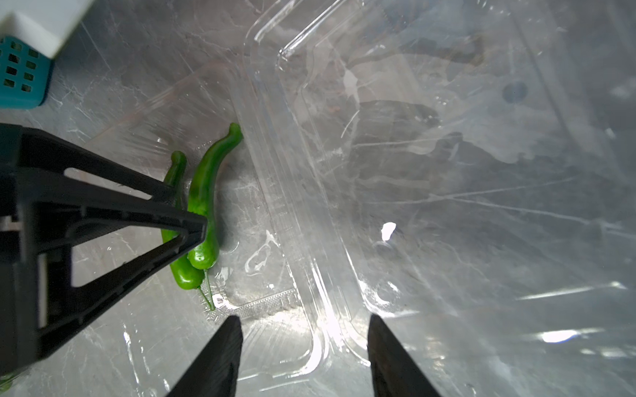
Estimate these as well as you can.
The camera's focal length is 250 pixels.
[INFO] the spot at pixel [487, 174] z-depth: 16.5 centimeters
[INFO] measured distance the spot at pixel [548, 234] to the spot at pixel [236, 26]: 26.0 centimeters
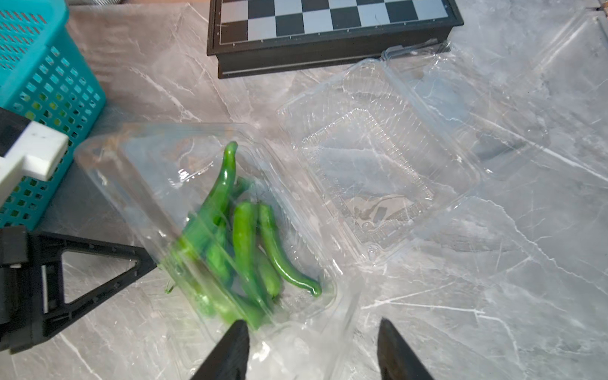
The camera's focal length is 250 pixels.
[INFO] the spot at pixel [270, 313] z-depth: 24.0 centimeters
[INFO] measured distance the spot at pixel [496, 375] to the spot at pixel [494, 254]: 9.9 centimeters
